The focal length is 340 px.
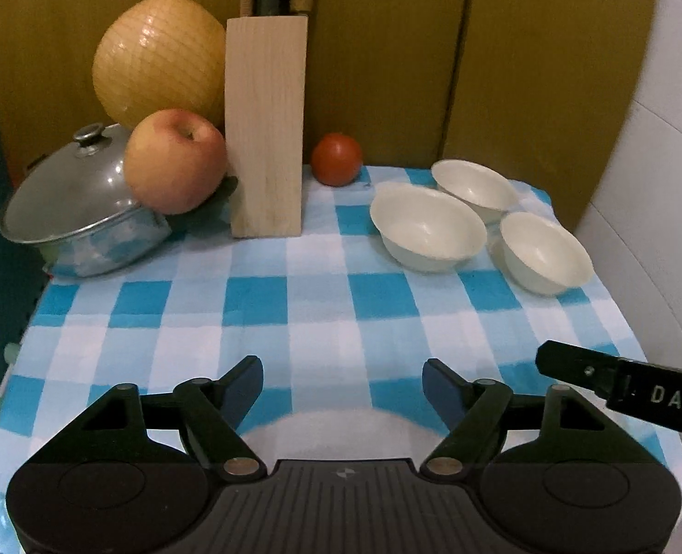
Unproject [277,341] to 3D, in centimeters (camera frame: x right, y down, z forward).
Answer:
(-4.9, 5.0, 26.2)

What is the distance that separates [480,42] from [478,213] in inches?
9.43

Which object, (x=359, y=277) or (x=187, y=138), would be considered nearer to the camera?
(x=187, y=138)

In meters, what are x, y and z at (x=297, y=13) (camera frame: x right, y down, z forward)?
(-0.047, -0.280, 0.287)

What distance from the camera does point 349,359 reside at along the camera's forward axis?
0.840ft

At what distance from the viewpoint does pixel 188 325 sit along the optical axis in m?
0.265

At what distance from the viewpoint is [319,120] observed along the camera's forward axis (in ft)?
1.403

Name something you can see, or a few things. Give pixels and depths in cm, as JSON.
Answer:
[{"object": "netted pomelo", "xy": [160, 60], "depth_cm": 22.4}, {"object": "apple", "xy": [176, 159], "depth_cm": 20.4}, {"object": "steel pot", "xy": [84, 216], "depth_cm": 31.1}, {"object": "tomato", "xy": [337, 159], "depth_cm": 39.9}, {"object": "wooden knife block", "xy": [266, 125], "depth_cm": 28.4}]

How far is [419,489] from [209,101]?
1.081ft

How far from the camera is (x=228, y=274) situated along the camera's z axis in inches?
12.11

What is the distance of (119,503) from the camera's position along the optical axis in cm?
4.1

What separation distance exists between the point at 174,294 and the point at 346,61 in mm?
336

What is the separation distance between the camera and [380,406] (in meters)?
0.229

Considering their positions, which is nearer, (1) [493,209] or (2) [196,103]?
(2) [196,103]

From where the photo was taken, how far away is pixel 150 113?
10.10 inches

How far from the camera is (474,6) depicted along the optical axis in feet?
1.029
